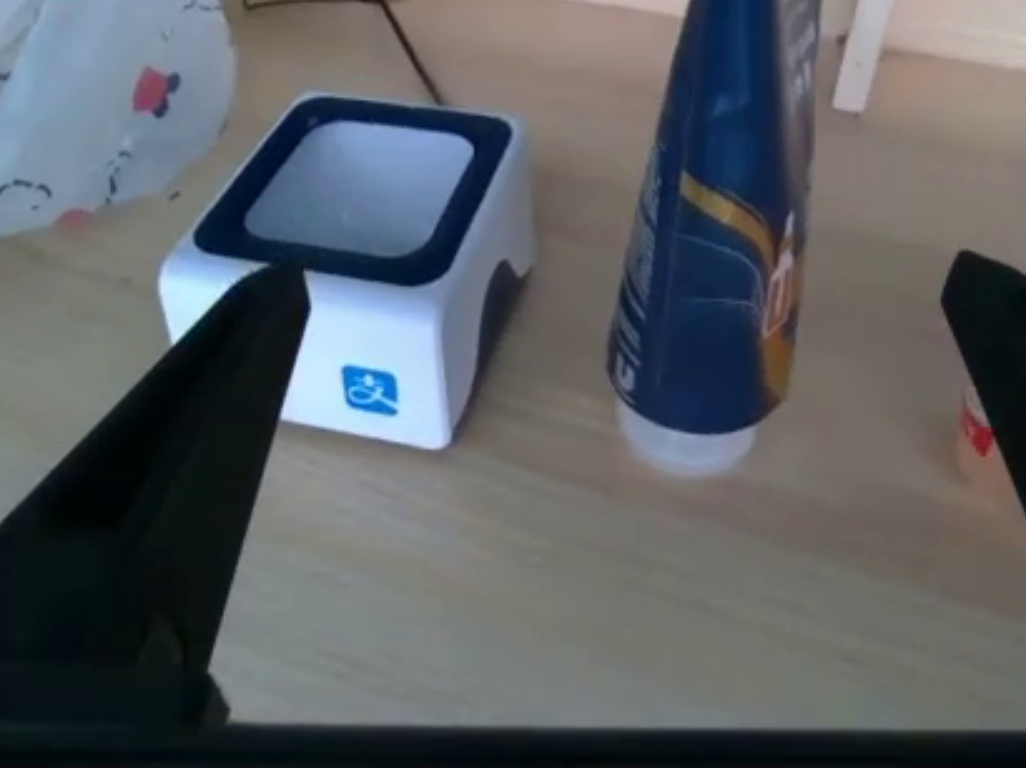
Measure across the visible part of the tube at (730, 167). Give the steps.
Real span ≈ 3.8 cm
Edge pixels: (648, 157), (810, 177)
Span in pixels = √((810 − 648)² + (177 − 157)²) = 163 px
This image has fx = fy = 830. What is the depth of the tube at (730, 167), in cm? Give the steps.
Distance from the camera = focal length × real span ÷ span in pixels = 830 × 3.8 ÷ 163 = 19.3 cm
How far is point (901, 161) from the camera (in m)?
0.43
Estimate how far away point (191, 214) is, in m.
0.39
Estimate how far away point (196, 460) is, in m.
0.08
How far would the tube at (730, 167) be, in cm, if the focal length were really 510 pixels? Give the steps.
Distance from the camera = focal length × real span ÷ span in pixels = 510 × 3.8 ÷ 163 = 11.9 cm
